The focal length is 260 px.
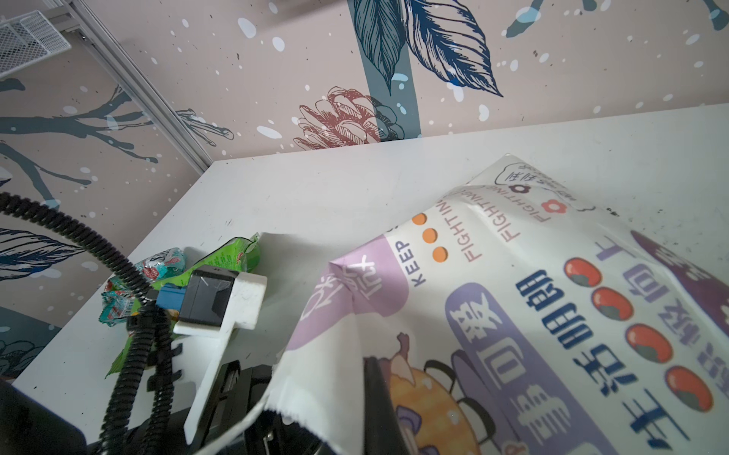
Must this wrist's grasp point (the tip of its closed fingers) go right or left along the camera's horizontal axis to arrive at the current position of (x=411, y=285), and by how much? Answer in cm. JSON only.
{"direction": "right", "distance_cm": 2.7}

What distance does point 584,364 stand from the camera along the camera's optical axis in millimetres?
116

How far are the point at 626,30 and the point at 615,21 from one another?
20 millimetres

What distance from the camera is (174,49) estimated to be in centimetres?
53.9

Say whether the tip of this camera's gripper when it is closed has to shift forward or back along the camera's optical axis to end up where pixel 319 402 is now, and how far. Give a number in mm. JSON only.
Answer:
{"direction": "back", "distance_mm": 25}

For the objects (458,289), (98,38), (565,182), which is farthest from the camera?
(98,38)

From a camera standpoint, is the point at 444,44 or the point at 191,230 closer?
the point at 444,44

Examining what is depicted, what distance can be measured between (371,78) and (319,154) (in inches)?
7.48

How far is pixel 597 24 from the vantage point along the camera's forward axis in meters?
0.340

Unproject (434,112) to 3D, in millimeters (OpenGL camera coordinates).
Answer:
(136, 198, -482)

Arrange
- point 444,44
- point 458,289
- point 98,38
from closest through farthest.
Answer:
point 458,289 → point 444,44 → point 98,38

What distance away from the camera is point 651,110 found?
15.12 inches

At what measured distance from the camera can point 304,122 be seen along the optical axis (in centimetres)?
58.0

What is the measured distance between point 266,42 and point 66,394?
61.7cm

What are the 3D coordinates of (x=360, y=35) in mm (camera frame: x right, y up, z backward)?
(-3, 299, -431)

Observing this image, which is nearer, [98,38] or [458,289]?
[458,289]

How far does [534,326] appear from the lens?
129mm

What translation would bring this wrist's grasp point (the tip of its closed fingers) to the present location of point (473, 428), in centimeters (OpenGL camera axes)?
(4.6, -2.9, -1.2)

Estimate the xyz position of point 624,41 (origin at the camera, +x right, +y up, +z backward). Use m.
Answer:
(0.355, 0.231, -0.344)

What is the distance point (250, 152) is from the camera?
694 mm

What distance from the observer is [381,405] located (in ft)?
0.232

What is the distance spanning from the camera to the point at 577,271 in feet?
0.448

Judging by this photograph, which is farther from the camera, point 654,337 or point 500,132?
point 500,132

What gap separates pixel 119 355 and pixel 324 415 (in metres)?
0.470

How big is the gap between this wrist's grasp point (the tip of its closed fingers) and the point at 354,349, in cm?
1.2

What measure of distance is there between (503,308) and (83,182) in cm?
79.4

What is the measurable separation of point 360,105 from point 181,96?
45.9 centimetres
